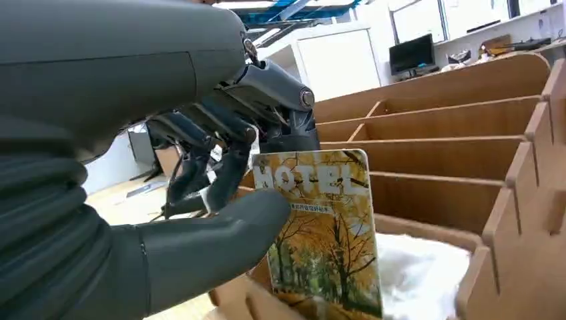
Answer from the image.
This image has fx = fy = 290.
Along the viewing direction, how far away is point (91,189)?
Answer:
1.42 m
